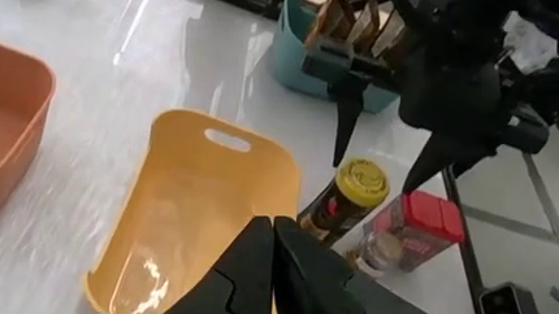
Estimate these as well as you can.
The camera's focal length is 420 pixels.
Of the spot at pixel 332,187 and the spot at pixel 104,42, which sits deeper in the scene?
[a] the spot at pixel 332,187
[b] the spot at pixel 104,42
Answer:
[b]
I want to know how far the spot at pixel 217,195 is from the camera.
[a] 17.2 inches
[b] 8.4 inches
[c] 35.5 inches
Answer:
[a]
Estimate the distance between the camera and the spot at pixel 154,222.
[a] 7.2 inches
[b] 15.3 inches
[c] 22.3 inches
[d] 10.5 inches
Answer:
[b]
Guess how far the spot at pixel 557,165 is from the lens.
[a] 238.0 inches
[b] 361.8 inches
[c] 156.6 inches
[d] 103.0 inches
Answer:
[d]
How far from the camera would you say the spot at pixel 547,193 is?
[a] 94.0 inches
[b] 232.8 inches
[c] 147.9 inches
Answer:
[a]
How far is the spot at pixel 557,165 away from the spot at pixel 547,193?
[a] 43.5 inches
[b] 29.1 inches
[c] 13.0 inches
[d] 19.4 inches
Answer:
[c]
